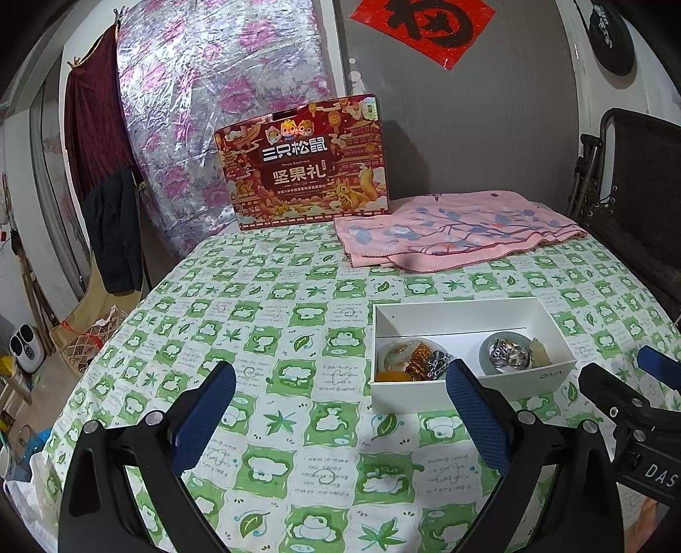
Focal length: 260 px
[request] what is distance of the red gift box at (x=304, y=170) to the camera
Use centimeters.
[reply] Roughly 54.2 centimeters from the viewpoint.
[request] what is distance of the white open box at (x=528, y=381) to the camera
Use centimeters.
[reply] Roughly 16.5 centimeters from the viewpoint.
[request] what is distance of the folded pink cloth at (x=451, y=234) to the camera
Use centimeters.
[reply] Roughly 43.9 centimeters from the viewpoint.
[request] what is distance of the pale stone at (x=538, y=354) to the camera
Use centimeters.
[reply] Roughly 19.9 centimeters from the viewpoint.
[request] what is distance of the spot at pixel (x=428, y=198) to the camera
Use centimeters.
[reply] Roughly 65.6 centimeters from the viewpoint.
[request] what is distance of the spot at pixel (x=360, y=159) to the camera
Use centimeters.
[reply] Roughly 51.0 centimeters from the viewpoint.
